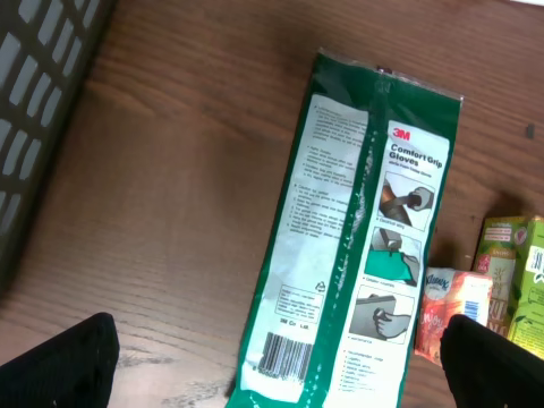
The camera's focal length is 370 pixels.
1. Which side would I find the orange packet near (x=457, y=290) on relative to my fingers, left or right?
right
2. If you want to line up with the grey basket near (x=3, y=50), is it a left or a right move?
left
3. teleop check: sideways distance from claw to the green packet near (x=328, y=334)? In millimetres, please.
40 mm right
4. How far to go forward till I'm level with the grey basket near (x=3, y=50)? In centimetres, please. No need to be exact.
~11 cm
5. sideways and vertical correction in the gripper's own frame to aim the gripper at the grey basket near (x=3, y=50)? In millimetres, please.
125 mm left and 62 mm up
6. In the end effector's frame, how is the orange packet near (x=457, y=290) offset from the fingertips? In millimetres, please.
134 mm right, 105 mm down and 146 mm forward
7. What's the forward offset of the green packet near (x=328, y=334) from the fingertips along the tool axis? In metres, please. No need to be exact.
~0.14 m
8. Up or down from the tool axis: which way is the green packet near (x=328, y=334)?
down
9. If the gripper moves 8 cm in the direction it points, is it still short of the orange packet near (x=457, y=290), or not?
yes
